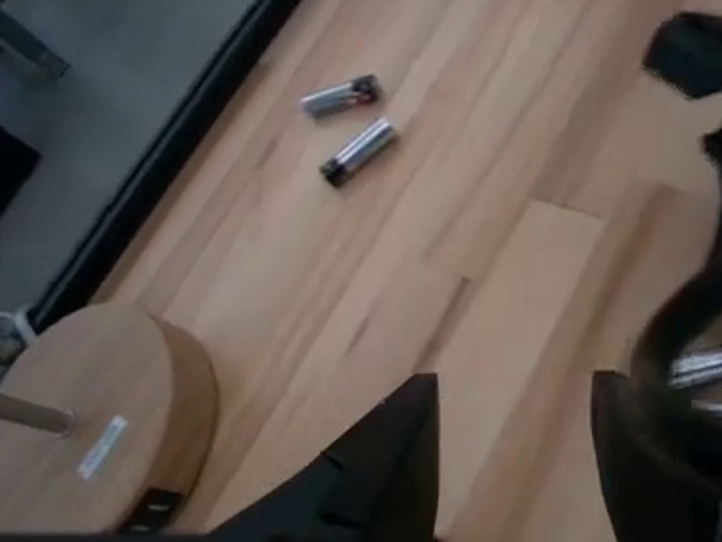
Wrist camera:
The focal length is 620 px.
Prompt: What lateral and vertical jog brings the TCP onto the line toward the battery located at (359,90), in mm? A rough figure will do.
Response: 67 millimeters left, then 43 millimeters up

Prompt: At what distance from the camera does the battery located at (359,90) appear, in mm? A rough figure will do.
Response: About 375 millimeters

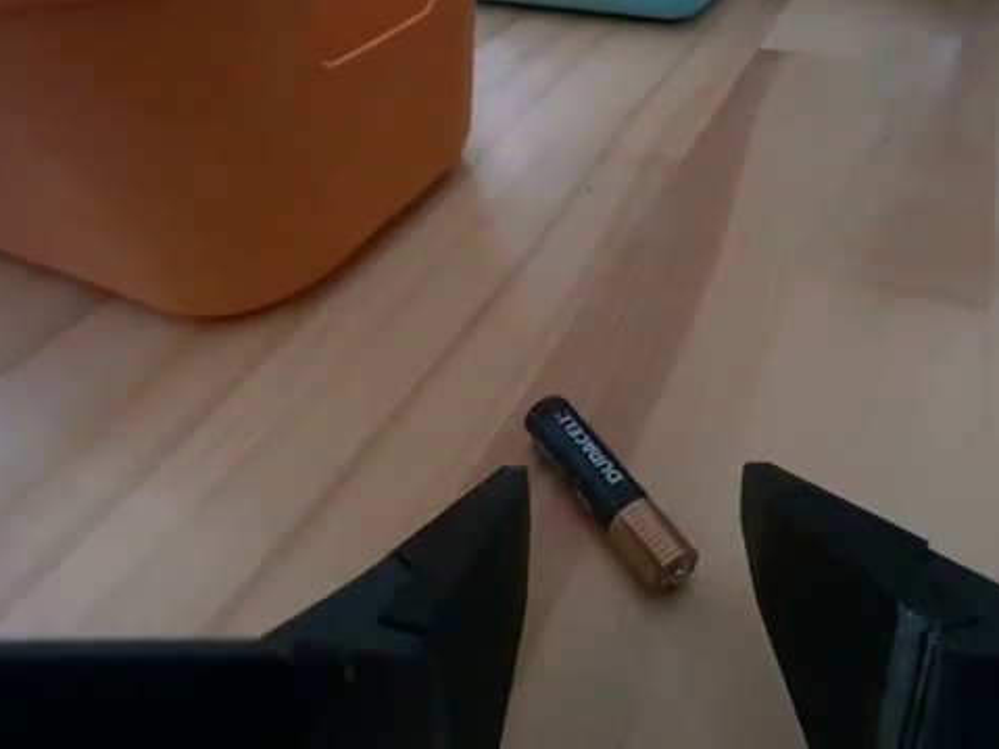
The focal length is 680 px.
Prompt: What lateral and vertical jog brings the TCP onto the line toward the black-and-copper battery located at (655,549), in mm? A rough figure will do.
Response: 5 millimeters right, then 9 millimeters down

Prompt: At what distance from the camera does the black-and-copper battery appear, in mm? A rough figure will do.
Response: About 112 millimeters

